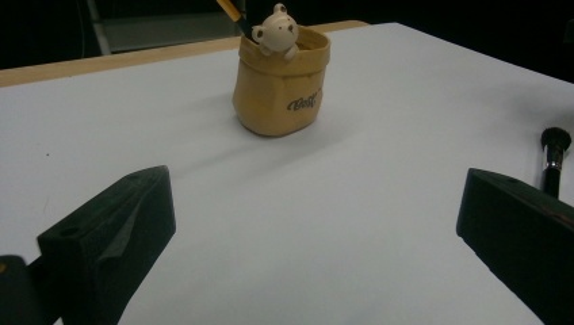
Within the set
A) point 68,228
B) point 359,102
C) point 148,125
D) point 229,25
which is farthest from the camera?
point 229,25

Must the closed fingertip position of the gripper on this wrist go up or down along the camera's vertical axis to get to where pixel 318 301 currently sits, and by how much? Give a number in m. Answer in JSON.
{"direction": "down", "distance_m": 0.067}

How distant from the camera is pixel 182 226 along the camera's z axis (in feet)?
0.613

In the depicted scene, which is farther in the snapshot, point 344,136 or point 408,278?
point 344,136

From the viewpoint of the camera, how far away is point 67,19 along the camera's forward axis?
1341 mm

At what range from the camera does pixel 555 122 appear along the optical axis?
0.345m

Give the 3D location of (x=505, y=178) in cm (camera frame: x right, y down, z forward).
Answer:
(6.2, 0.4, 8.3)

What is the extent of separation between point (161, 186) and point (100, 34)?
165.2cm

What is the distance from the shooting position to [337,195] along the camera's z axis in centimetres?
22.1

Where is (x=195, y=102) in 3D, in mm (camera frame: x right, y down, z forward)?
(-95, -63, 304)

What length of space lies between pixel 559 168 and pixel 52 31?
1.814 metres

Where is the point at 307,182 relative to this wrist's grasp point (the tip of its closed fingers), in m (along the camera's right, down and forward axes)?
(0.006, 0.007, 0.115)

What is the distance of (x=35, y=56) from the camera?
4.150 ft

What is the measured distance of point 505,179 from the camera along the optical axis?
83mm

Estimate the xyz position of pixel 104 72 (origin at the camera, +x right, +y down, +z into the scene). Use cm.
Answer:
(-20.8, -10.3, 33.2)

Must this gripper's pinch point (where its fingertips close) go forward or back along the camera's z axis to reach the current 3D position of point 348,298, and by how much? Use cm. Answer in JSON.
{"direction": "forward", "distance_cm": 4.9}

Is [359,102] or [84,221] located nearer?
[84,221]

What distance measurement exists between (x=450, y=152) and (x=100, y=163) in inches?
11.92

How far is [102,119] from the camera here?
265mm

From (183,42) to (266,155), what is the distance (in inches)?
65.33

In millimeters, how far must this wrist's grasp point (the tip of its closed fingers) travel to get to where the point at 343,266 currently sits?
87

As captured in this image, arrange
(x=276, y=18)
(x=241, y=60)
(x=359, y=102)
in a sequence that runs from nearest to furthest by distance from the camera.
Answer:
(x=276, y=18)
(x=241, y=60)
(x=359, y=102)

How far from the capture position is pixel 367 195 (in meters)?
0.224

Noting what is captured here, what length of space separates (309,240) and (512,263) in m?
0.125

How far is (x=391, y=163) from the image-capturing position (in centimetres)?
25.8

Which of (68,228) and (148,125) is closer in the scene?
(68,228)
